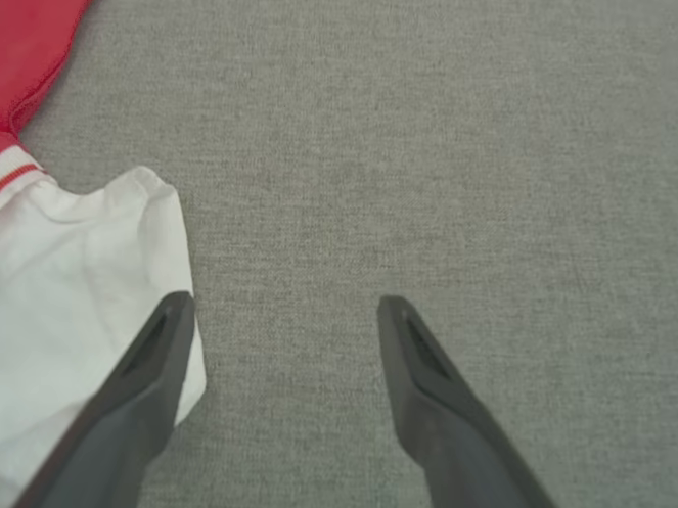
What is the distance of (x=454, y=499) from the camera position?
0.239 ft

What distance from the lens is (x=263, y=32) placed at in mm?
208

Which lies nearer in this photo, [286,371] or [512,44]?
[286,371]

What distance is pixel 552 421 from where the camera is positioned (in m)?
0.148

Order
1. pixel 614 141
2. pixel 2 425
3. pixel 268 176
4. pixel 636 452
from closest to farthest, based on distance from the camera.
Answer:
pixel 2 425 < pixel 636 452 < pixel 268 176 < pixel 614 141

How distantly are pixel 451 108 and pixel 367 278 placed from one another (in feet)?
0.261

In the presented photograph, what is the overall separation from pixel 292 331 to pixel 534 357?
0.234ft

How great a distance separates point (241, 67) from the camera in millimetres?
198

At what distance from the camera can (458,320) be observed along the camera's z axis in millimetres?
159

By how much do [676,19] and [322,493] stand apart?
0.842ft

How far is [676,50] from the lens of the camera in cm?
23.4

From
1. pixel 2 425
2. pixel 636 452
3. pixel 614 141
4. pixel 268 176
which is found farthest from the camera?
pixel 614 141

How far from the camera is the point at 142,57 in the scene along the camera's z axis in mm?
195

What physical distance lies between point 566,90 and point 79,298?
0.196 meters

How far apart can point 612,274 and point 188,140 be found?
15.0 centimetres

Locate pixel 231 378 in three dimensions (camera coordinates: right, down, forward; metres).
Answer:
(-0.032, 0.037, 0.145)

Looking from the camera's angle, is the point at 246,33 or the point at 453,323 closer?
the point at 453,323

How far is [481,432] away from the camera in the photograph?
0.075m

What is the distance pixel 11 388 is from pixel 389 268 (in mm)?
119

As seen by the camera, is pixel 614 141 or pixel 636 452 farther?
pixel 614 141

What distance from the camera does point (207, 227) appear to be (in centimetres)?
16.4

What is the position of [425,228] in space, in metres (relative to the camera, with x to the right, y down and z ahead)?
(0.028, -0.008, 0.173)

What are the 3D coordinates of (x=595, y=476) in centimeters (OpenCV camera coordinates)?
(6.8, 6.0, 14.3)
